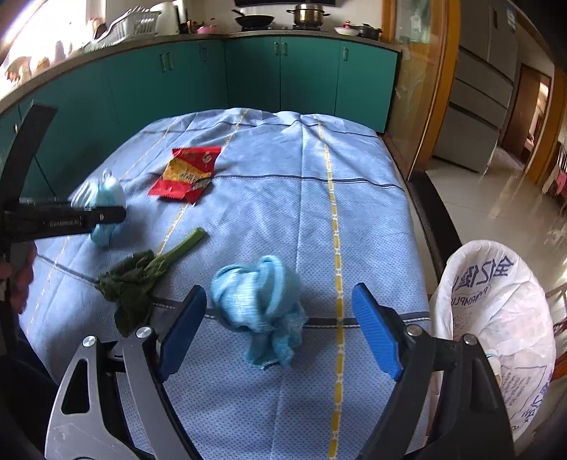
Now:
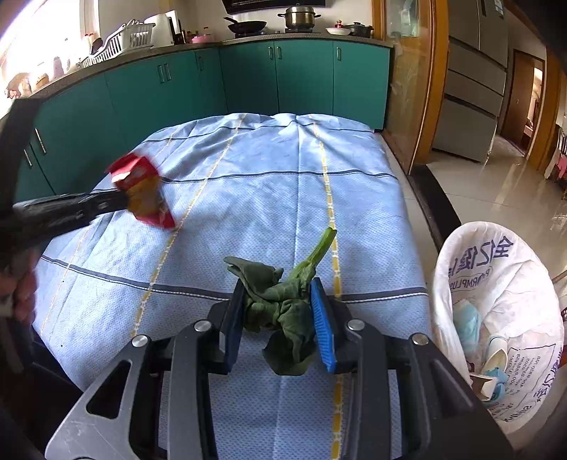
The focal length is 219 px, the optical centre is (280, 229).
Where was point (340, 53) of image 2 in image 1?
[347, 54]
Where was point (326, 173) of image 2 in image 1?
[331, 181]
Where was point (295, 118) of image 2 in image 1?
[299, 117]
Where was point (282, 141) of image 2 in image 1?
[285, 141]
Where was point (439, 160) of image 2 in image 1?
[438, 167]
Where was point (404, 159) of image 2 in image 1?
[404, 164]
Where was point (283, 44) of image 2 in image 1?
[289, 40]
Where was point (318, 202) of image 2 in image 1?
[322, 213]
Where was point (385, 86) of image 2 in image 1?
[389, 90]
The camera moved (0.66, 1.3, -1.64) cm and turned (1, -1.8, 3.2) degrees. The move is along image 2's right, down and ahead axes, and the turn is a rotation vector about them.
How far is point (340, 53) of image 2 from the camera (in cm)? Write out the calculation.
In image 1: (347, 54)
Lens distortion: too large to triangulate
Depth: about 110.9 cm
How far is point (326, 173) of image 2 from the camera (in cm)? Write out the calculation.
In image 1: (331, 181)
Lens distortion: small
Without the rotation = (331, 181) rotated by (-1, 1.8, -3.2) degrees = (335, 182)
Parallax in x = 335 - 326 = 9 px, too small to triangulate
Depth: about 25.9 cm
